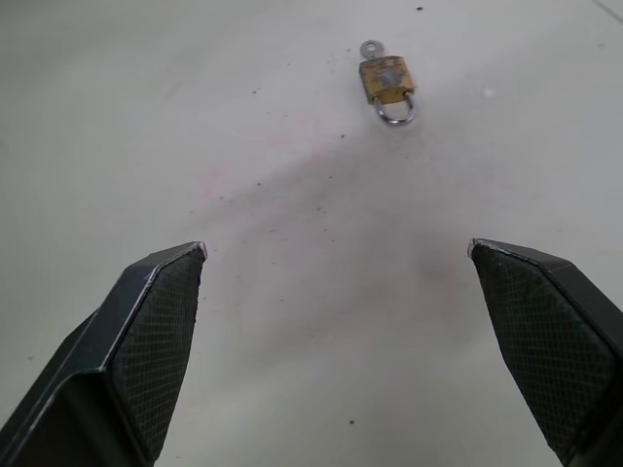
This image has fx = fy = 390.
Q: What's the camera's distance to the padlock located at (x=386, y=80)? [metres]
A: About 0.19 m.
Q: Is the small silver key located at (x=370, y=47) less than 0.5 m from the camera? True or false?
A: True.
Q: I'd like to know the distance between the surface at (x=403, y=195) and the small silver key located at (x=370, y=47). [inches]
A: Close to 4 in.
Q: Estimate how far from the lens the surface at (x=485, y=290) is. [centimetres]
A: It's about 10 cm away.
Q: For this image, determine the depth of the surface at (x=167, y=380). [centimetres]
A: Roughly 7 cm.
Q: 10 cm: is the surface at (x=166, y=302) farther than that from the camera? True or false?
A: False.
